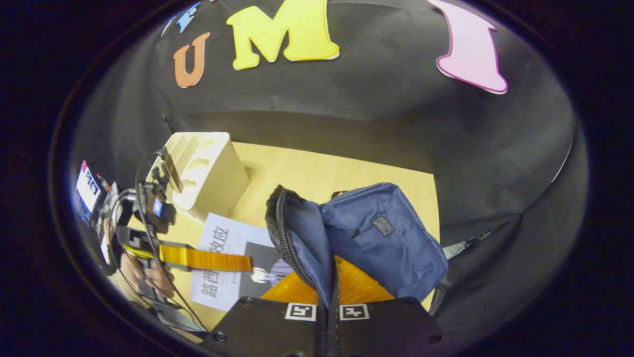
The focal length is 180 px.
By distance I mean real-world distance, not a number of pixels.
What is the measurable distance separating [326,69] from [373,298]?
47.4 centimetres

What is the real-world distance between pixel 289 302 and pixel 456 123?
495 millimetres

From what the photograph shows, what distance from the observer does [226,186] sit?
40.4 centimetres

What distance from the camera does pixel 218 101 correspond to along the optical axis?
1.732 feet

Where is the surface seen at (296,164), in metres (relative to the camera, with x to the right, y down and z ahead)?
(-0.063, -0.050, 0.541)

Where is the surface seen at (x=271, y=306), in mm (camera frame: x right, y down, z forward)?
(-23, 68, 61)

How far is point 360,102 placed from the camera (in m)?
0.392

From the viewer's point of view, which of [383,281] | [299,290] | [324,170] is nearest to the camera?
[299,290]

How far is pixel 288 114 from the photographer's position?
490mm

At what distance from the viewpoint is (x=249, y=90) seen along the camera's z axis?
0.476 m

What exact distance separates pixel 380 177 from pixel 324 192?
0.165 m

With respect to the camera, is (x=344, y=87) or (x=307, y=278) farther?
(x=344, y=87)

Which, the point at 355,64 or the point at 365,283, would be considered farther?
the point at 355,64

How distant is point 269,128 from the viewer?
0.554 meters

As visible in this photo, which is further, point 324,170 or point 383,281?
point 324,170

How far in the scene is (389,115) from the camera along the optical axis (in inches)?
15.18

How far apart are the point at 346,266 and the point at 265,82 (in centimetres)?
54.0

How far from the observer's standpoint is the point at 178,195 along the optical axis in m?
0.314

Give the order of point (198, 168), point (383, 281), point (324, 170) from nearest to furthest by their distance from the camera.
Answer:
1. point (383, 281)
2. point (198, 168)
3. point (324, 170)

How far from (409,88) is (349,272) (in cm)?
41.9

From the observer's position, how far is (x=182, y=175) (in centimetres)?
33.9

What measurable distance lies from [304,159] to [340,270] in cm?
47.0

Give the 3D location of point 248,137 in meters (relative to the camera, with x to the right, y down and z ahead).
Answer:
(-0.257, -0.179, 0.619)
